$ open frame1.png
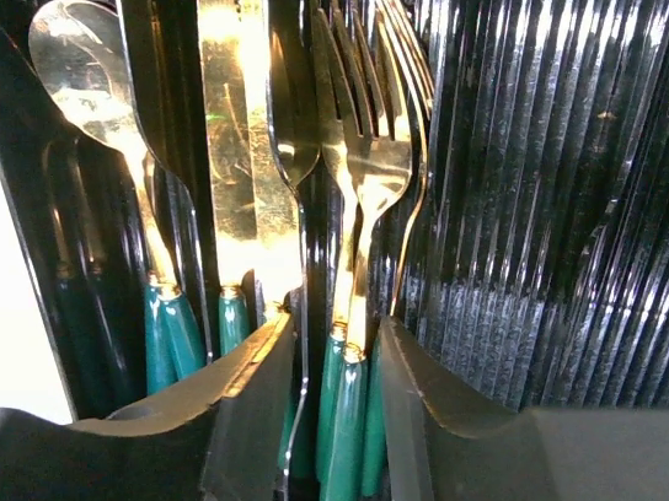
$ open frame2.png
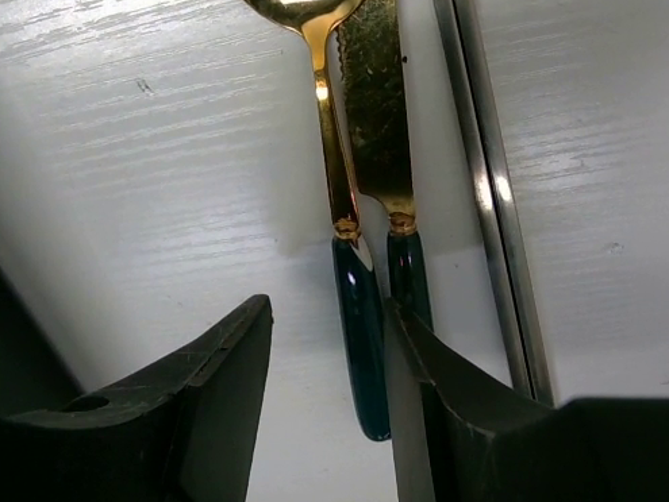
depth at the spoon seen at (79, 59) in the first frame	0.14 m
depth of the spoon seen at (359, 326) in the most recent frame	0.16 m
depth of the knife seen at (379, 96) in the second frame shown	0.13 m
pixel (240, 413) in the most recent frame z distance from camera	0.11 m
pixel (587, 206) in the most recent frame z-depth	0.15 m
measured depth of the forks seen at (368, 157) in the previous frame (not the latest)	0.15 m
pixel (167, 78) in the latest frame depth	0.14 m
